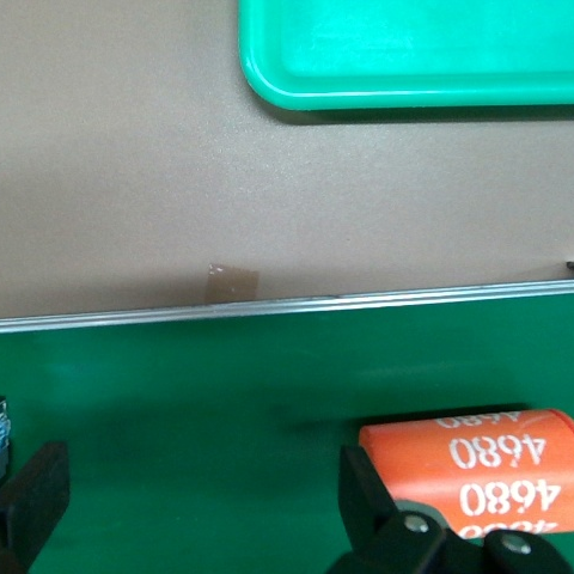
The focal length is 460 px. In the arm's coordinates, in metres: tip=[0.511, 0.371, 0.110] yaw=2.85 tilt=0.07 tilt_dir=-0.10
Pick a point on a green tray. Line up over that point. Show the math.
Green tray: pixel (313, 54)
Spot straight below the gripper: (221, 406)
Offset right in the image ~ 0.046 m
Offset up in the image ~ 0.173 m
Image right, in the arm's axes = (cos(yaw), sin(yaw)) = (cos(2.85), sin(2.85)) = (-0.958, 0.287)
Image up, in the arm's axes = (-sin(yaw), cos(yaw)) = (-0.287, -0.958)
Move = offset right * image right + offset up * image up = 0.046 * (-0.958, 0.287) + 0.173 * (-0.287, -0.958) = (-0.094, -0.153) m
Goal = tip + move = (0.511, 0.371) + (-0.094, -0.153) = (0.417, 0.218) m
Length of the move = sqrt((-0.094)**2 + (-0.153)**2) = 0.180 m
Lined up to begin with (within 0.02 m)? 0.180 >= 0.02, so no
